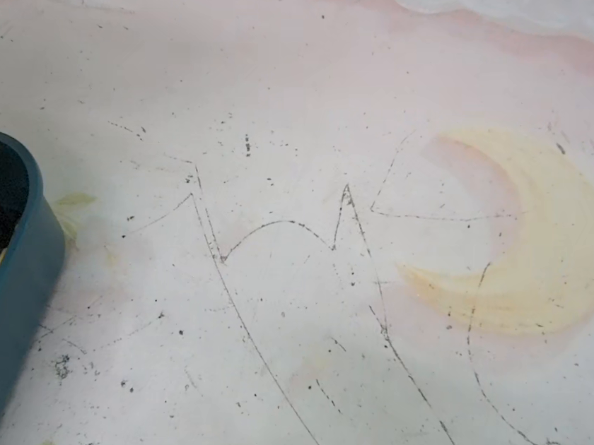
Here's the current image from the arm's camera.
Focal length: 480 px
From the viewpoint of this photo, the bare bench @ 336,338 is 28 centimeters away.
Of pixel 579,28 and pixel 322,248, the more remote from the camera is pixel 579,28.
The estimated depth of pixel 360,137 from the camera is 36 centimeters.
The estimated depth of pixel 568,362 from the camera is 28 centimeters.
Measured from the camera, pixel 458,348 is 28 centimeters away.
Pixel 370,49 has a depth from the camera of 41 centimeters.
